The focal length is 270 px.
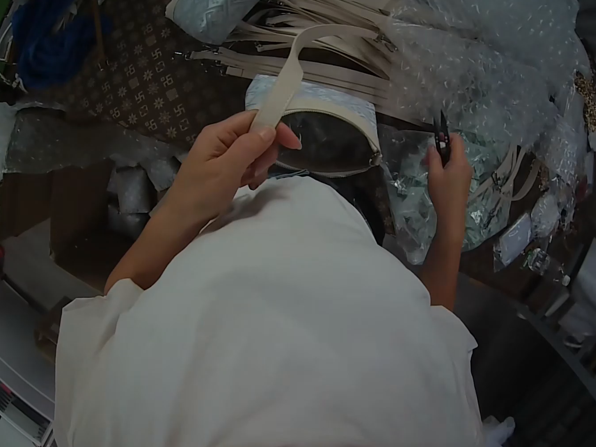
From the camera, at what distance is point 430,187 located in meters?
0.327

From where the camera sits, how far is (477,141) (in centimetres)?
43.1

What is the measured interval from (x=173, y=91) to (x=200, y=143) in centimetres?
34.4

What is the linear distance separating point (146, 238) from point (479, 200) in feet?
1.960

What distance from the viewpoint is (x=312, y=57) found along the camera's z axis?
0.428 meters

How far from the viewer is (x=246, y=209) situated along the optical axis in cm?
27.0

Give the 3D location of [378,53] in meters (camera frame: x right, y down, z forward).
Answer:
(0.156, -0.308, 0.415)

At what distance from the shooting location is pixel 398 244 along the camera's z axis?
545 millimetres

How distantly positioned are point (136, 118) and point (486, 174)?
720 mm

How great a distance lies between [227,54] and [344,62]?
0.691ft

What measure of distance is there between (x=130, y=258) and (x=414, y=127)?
1.721 ft

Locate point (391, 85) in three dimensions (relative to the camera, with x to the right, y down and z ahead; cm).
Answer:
(17.7, -25.0, 43.5)

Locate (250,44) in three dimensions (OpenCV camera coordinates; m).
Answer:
(-0.079, -0.323, 0.409)

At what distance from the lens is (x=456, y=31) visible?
0.345m

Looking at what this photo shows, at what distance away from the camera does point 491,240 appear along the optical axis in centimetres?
60.1

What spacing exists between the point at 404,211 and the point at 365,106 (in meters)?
0.233

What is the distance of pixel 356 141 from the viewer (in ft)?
1.243

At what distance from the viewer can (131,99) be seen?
0.424 metres
